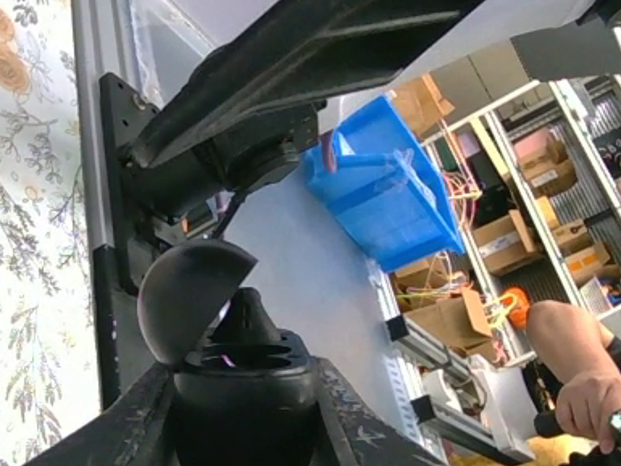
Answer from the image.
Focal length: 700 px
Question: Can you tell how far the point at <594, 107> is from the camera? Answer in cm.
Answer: 440.7

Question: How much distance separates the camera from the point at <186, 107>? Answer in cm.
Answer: 12.2

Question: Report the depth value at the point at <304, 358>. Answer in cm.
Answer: 11.8

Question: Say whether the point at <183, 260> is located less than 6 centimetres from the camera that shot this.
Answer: Nope.

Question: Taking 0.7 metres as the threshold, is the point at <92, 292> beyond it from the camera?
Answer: Nope.

